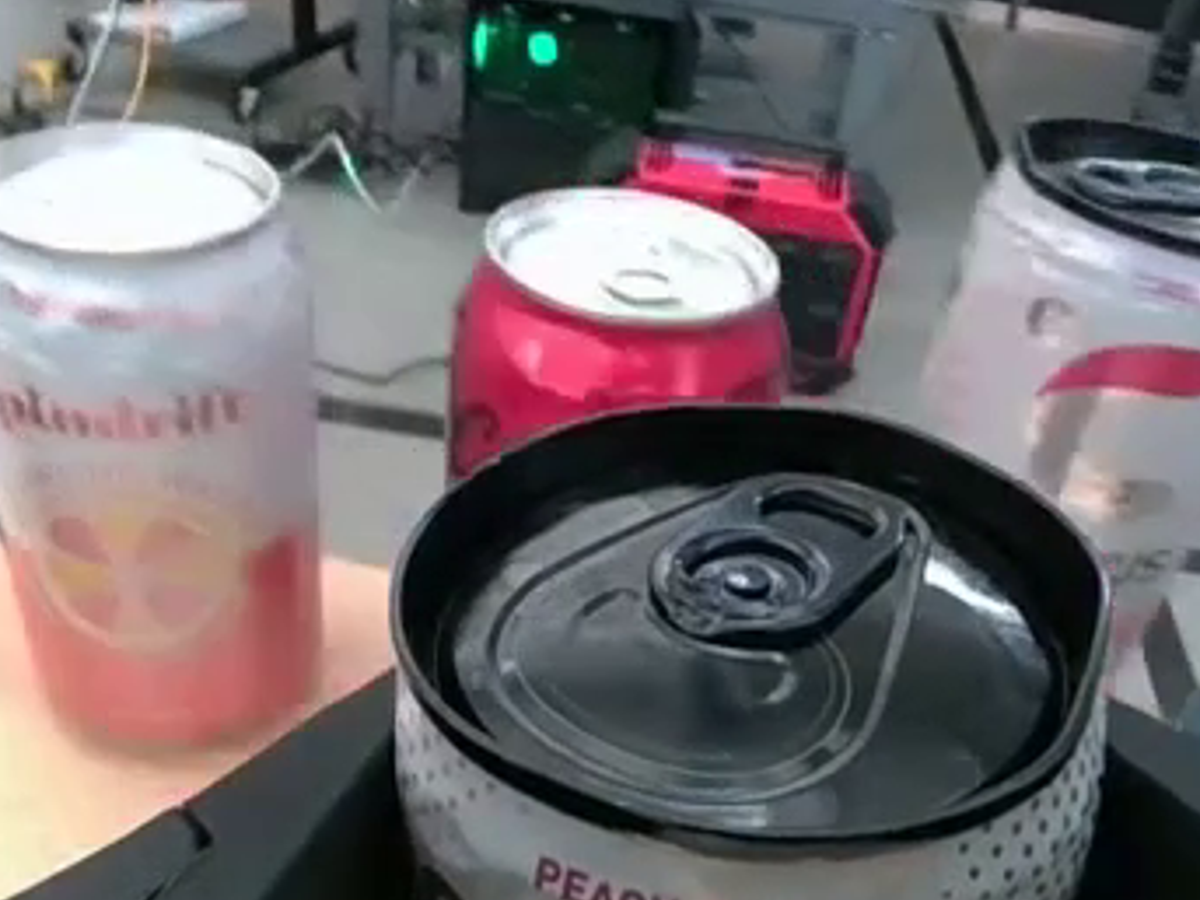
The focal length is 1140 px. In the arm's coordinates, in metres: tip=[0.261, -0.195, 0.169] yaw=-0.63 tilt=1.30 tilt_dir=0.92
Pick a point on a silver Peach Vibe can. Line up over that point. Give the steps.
Silver Peach Vibe can: at (739, 807)
Going straight down, the gripper lands at: (737, 720)
Offset right in the image ≈ -0.005 m
Offset up in the image ≈ -0.029 m
Image right, in the arm's axes = (cos(yaw), sin(yaw)) = (cos(-0.63), sin(-0.63)) = (0.808, -0.589)
Image up, in the arm's axes = (-sin(yaw), cos(yaw)) = (0.589, 0.808)
Move = offset right * image right + offset up * image up = -0.005 * (0.808, -0.589) + (-0.029) * (0.589, 0.808) = (-0.021, -0.020) m
Goal = tip + move = (0.261, -0.195) + (-0.021, -0.020) = (0.240, -0.215) m
Length of the move = sqrt((-0.021)^2 + (-0.020)^2) = 0.029 m
Lined up before the move (within 0.02 m)? 0.029 >= 0.02, so no
